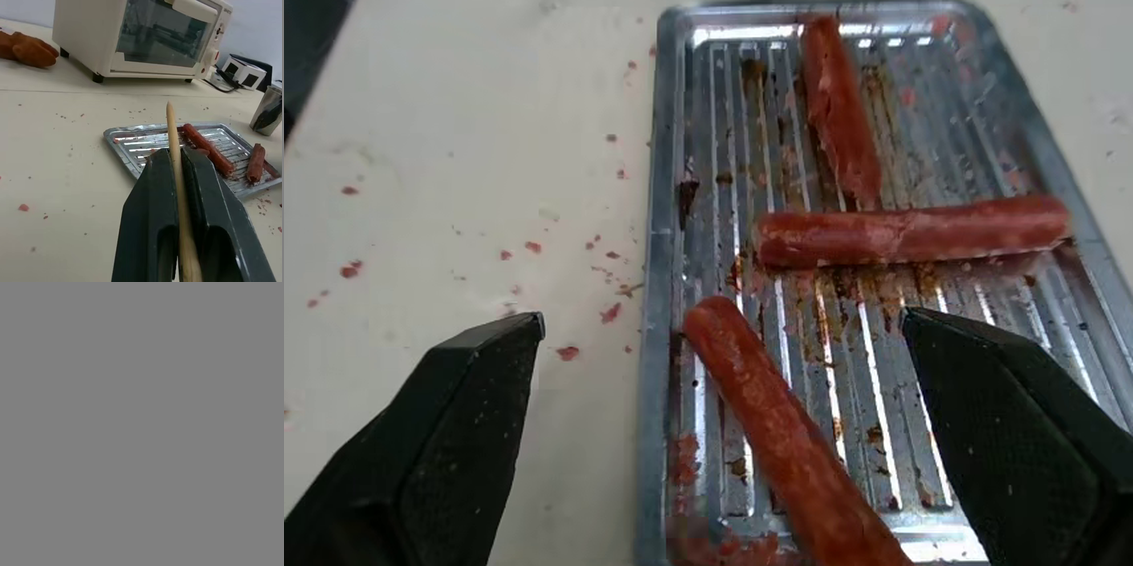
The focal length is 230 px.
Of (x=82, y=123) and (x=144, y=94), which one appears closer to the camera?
(x=82, y=123)

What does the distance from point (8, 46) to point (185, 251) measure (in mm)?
416

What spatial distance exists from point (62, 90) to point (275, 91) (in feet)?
1.204

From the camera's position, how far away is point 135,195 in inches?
2.76

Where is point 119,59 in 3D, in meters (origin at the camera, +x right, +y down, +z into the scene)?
(-0.036, -0.133, 0.383)

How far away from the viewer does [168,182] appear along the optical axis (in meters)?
0.070

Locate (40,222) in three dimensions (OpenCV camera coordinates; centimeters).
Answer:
(-6.8, 5.5, 16.2)

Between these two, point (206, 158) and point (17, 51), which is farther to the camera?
point (17, 51)

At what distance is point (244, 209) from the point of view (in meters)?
0.064

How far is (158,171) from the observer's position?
7.4 cm

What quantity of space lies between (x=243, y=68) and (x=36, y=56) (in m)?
0.595

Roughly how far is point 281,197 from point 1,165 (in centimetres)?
30.1

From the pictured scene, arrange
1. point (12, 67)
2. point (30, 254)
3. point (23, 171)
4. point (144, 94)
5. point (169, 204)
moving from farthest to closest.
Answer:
point (144, 94) → point (12, 67) → point (23, 171) → point (30, 254) → point (169, 204)

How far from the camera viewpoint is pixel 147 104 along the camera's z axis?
0.394 metres

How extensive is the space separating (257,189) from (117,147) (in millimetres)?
165

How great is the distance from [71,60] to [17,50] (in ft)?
0.390

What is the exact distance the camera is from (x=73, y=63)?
18.20 inches

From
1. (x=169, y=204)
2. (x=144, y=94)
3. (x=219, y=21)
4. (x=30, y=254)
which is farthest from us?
(x=219, y=21)

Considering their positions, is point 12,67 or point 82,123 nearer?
point 82,123

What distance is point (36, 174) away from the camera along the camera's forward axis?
7.86 inches

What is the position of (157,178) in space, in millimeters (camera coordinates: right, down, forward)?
(5, 12, 72)

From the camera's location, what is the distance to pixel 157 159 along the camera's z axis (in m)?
0.081

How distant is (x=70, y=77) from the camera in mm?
398
